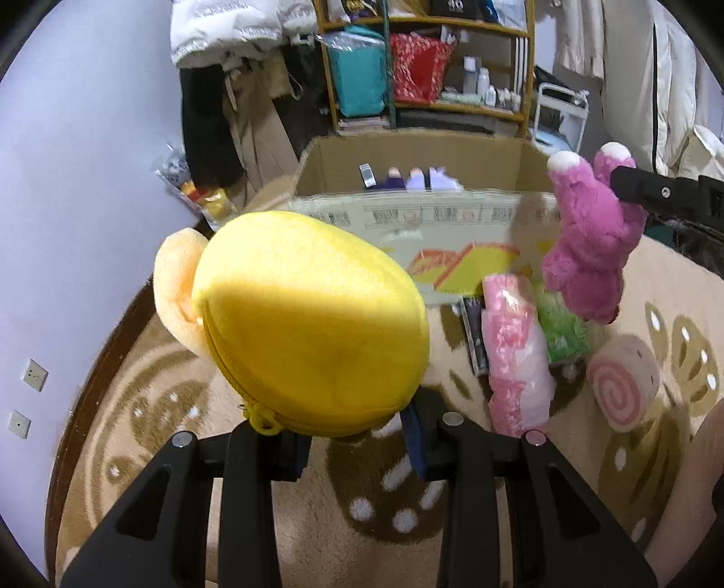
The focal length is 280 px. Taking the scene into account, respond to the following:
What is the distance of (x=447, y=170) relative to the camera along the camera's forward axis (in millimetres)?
284

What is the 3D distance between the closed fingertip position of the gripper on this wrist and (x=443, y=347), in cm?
11.5

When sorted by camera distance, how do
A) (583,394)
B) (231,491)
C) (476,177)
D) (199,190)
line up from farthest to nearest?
(199,190)
(476,177)
(583,394)
(231,491)

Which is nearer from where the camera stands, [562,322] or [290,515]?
[290,515]

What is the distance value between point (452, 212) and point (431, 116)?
910mm

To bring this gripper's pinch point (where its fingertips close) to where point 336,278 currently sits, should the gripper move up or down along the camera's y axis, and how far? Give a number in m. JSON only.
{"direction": "up", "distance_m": 0.040}

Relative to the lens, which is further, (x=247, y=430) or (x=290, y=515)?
(x=290, y=515)

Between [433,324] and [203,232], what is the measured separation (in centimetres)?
118.9

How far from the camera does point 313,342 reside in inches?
2.87

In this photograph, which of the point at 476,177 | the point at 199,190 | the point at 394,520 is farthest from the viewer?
the point at 199,190

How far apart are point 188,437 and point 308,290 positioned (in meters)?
0.059

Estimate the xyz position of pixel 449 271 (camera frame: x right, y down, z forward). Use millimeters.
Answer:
(71, -19, 209)

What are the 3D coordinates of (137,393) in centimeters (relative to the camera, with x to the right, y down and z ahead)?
(-24.1, 10.7, 22.0)

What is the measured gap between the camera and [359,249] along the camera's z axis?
3.59 inches

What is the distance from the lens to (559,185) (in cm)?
11.4

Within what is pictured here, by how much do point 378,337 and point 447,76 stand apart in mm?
1140

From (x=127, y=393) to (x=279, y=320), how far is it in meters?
0.299

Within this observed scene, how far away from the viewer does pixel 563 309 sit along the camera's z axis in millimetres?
195

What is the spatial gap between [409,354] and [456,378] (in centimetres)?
14.0

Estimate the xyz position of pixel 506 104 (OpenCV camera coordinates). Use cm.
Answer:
(53.3, -68.9, 72.5)

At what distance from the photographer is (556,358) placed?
0.572 feet

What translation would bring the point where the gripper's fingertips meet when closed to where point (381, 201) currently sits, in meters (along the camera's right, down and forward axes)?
(0.014, -0.091, 0.031)

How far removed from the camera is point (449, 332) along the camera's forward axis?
8.98 inches

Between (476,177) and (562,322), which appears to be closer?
(562,322)

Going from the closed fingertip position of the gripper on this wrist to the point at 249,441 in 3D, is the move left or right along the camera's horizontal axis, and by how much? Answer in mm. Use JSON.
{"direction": "left", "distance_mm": 30}

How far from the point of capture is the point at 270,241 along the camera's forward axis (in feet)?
0.246

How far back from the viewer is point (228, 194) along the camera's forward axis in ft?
2.992
